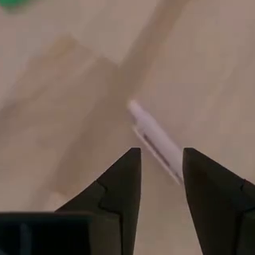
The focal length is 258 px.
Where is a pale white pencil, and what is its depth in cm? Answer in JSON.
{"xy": [155, 138], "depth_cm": 14.4}
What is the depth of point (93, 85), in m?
0.149
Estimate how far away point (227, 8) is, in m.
0.155
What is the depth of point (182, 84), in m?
0.148
